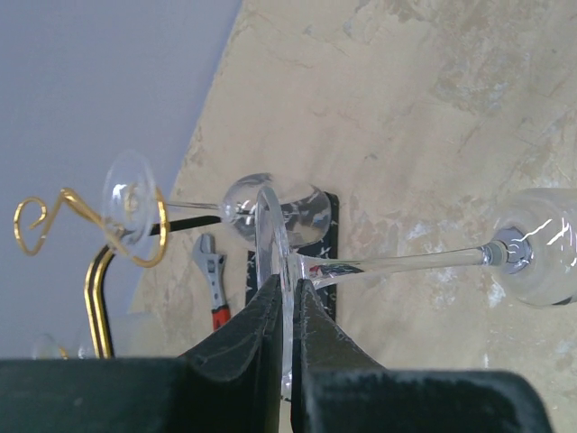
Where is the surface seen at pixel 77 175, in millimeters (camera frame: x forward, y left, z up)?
(622, 328, 64)

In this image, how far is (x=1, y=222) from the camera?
0.58 m

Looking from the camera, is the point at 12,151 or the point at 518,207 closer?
the point at 518,207

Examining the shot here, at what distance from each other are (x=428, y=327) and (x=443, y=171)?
6.61 inches

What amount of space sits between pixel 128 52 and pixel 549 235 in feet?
2.02

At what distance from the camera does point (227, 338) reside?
87mm

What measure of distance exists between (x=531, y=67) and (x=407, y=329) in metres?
0.30

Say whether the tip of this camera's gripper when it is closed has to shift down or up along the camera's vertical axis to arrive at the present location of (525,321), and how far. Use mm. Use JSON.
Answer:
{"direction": "down", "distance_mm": 73}

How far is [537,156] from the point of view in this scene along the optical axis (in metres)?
0.36

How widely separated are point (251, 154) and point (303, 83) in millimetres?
134

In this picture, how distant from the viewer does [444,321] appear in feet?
1.29

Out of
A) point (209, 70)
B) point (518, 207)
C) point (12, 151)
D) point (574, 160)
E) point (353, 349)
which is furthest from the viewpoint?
point (209, 70)

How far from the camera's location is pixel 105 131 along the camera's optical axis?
0.62m

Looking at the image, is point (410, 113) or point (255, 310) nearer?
point (255, 310)

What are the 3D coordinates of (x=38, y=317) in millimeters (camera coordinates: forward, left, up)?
(674, 421, -170)

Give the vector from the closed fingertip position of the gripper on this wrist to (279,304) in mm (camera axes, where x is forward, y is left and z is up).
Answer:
(-36, 4, 0)

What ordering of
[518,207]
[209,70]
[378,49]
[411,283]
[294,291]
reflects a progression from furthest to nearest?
[209,70] → [378,49] → [411,283] → [518,207] → [294,291]

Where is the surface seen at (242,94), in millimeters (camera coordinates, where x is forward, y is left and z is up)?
(642, 74, 200)

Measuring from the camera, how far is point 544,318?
1.102ft

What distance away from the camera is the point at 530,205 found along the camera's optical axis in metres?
0.18

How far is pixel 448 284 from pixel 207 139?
18.49 inches

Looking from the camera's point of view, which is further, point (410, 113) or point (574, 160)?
point (410, 113)

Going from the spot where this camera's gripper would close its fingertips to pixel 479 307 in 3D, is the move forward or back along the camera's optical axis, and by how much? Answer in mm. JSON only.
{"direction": "forward", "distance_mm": 225}

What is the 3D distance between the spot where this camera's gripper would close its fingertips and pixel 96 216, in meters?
0.20

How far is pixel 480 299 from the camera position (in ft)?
1.22

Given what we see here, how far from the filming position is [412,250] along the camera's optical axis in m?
0.42

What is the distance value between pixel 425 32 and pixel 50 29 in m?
0.48
